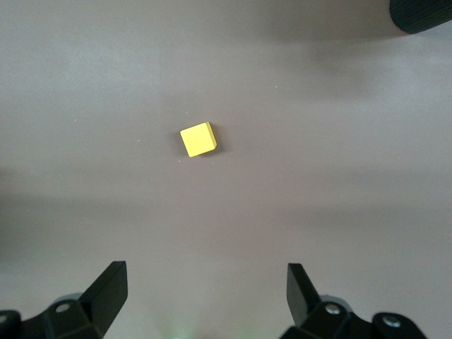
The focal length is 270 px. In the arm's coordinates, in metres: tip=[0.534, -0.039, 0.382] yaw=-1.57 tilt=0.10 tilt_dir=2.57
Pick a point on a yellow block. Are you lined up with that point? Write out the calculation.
Yellow block: at (198, 138)
Spot straight below the gripper: (231, 162)
Offset right in the picture: about -0.055 m
Offset up in the picture: about 0.052 m
Picture right, in the arm's axes = (cos(yaw), sin(yaw)) = (cos(-1.57), sin(-1.57)) = (0.001, -1.000)
Picture up, in the arm's axes = (-sin(yaw), cos(yaw)) = (1.000, 0.001)
Move = offset right * picture right + offset up * picture up = -0.055 * (0.001, -1.000) + 0.052 * (1.000, 0.001) = (0.052, 0.055) m
New position = tip + move = (0.534, -0.039) + (0.052, 0.055) = (0.586, 0.016) m
Distance to move = sqrt(0.052^2 + 0.055^2) = 0.076 m
Lined up (within 0.02 m)? 0.076 >= 0.02, so no
